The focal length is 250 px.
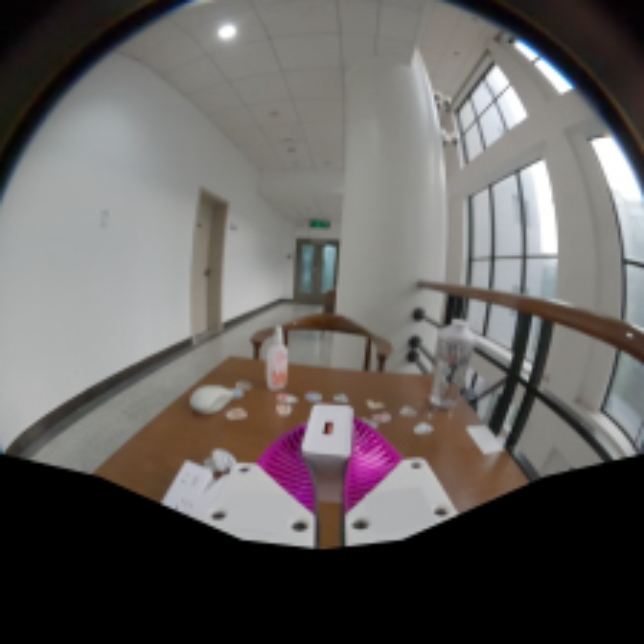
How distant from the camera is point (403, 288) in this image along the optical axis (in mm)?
1644

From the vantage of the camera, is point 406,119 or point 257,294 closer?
point 406,119

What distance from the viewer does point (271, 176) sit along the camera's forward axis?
15.916ft

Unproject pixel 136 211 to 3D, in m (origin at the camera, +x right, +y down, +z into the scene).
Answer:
(-1.756, -1.038, 1.693)

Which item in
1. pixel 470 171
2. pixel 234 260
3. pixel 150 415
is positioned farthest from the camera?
pixel 470 171

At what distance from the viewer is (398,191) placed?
1.567m

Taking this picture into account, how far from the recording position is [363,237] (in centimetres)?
172.8

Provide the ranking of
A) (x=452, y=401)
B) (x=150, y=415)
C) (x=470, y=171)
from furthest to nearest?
1. (x=470, y=171)
2. (x=150, y=415)
3. (x=452, y=401)

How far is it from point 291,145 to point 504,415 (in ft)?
15.296

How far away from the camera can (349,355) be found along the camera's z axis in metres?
1.965

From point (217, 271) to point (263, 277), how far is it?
220.4 centimetres

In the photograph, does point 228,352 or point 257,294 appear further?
point 257,294

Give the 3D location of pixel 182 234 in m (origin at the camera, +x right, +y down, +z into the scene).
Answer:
(-1.712, -1.064, 2.602)

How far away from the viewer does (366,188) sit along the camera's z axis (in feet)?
5.478

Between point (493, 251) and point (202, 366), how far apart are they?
617.1cm

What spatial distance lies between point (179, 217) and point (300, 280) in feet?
17.518

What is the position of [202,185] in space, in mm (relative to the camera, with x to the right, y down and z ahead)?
(-1642, -1861, 2789)

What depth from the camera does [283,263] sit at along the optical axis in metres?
7.565

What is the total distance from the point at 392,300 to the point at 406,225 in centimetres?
53.9

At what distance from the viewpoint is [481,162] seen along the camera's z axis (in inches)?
159.72

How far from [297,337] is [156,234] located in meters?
2.752

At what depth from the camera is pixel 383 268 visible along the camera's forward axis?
5.489ft
